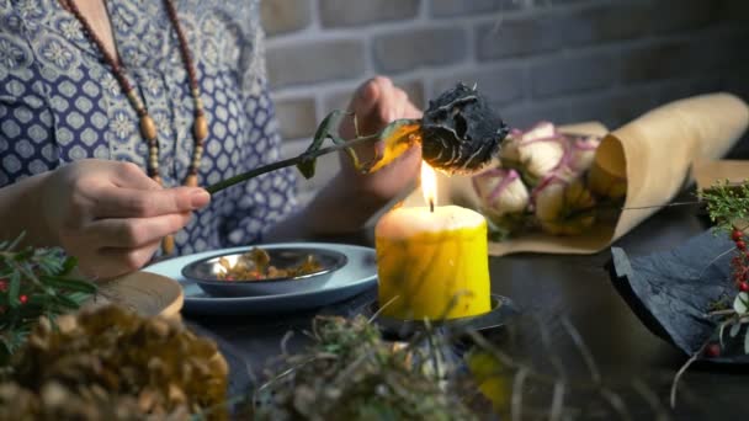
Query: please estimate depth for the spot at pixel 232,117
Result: I'd say 2.01 m.
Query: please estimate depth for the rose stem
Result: I'd say 1.23 m.
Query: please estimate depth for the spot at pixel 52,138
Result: I'd say 1.82 m.
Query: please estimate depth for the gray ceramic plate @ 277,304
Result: I'd say 1.34 m.
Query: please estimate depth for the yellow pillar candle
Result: I'd say 1.26 m.
